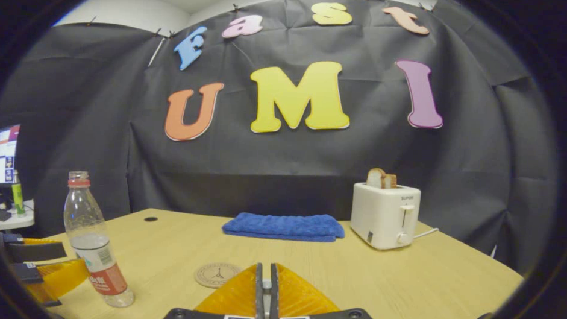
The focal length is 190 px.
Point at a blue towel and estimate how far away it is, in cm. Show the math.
Position in the image: (317, 227)
Edge pixels: (223, 225), (343, 228)
Size in the image = √((343 − 223)² + (228 − 225)²) = 120 px
Actual size ≈ 37.4 cm
Distance = focal length × actual size / size in the image = 190 × 37.4 / 120 = 59.2 cm
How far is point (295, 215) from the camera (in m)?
0.705
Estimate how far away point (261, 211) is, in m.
0.733
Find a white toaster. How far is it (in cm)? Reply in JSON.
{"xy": [384, 208], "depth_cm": 38.7}
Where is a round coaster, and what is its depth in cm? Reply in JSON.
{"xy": [216, 272], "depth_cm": 32.2}
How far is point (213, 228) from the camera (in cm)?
61.1
